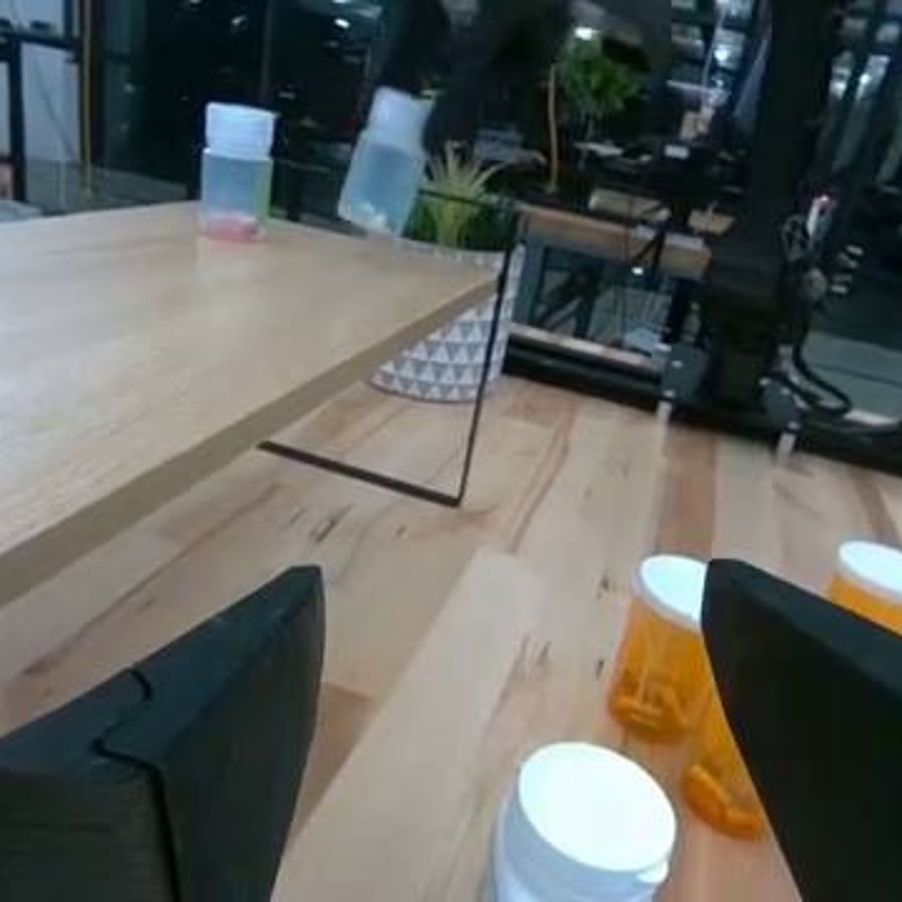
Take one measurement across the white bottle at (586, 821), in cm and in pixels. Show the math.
Real span ~ 4.2 cm
Edge pixels: (499, 821), (675, 821)
Span in pixels = 675 - 499 = 176 px
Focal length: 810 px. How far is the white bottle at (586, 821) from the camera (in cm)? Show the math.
Depth = focal length * real span / span in pixels = 810 * 4.2 / 176 = 19.3 cm
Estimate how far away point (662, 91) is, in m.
2.14
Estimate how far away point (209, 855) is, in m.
0.07
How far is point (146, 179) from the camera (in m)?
4.07
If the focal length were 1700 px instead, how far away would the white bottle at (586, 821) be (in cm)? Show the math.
Depth = focal length * real span / span in pixels = 1700 * 4.2 / 176 = 40.6 cm
